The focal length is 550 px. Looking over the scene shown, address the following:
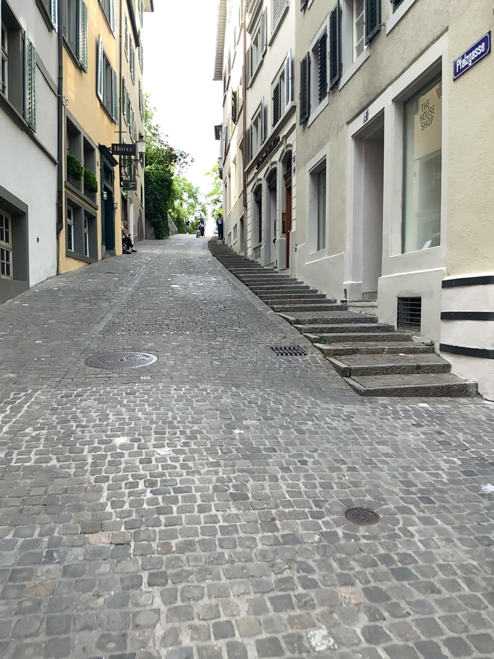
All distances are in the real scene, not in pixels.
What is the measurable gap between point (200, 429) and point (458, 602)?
2086 mm

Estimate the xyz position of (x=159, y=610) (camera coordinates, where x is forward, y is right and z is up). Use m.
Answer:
(2.04, -0.32, -1.07)

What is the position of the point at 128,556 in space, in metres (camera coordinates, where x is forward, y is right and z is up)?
(2.37, -0.51, -1.01)

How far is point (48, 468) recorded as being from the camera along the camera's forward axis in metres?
3.17

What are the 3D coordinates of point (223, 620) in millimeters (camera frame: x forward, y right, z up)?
(1997, -81, -1089)

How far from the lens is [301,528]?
105 inches

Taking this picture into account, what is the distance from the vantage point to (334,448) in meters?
3.70

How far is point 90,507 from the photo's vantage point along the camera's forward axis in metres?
2.76

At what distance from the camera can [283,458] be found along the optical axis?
136 inches

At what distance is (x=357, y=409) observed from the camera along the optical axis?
15.1 ft

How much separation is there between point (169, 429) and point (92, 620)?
6.18 ft

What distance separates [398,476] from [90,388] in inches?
101

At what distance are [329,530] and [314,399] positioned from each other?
7.02ft

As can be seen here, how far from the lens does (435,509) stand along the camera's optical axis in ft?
9.63

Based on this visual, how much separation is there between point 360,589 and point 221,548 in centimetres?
63

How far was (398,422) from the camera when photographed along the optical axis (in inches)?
171

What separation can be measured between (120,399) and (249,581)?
240 centimetres

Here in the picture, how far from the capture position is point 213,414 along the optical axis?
4.19 m
